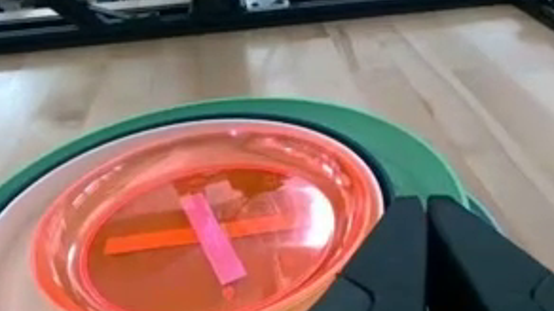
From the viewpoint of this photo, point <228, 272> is 10.9 in away.
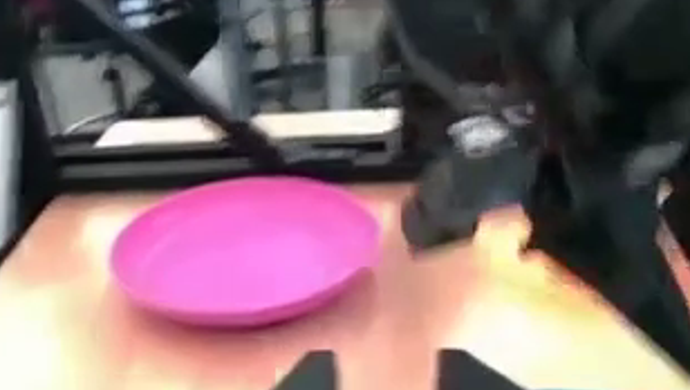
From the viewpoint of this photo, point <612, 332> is 17.7 in away.
